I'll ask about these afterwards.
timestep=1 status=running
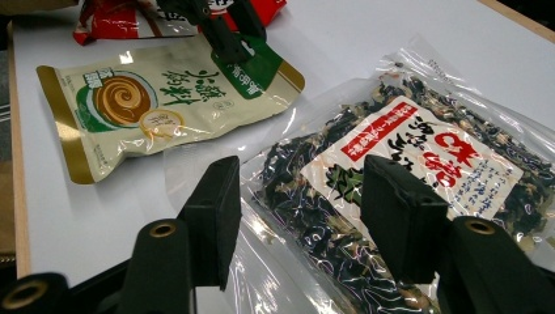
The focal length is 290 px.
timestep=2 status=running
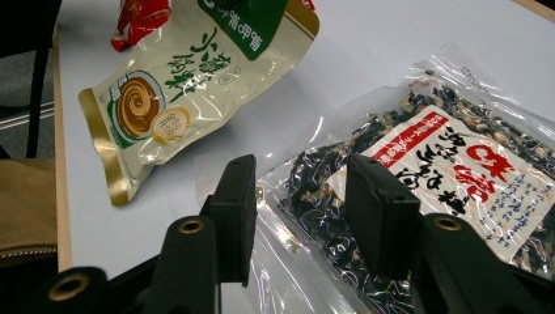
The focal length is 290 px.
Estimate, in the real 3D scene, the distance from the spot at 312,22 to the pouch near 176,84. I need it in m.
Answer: 0.103 m.
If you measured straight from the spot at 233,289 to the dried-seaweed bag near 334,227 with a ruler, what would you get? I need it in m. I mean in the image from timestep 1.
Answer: 0.065 m.
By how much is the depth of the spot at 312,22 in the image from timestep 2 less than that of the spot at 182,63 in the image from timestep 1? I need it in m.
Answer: 0.097 m.
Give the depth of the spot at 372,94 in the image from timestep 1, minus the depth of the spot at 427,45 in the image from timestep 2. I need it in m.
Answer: -0.065 m.
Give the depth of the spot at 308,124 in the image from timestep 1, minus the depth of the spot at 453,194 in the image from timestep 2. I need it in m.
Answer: 0.032 m.
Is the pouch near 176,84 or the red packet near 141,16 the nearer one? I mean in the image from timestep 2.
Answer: The pouch.
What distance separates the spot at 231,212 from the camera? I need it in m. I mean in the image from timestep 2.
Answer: 0.071 m.
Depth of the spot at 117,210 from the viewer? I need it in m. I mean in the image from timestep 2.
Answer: 0.189 m.
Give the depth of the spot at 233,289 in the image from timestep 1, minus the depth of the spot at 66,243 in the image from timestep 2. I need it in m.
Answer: -0.029 m.
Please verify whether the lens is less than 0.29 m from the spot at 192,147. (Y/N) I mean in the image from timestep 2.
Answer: Y.
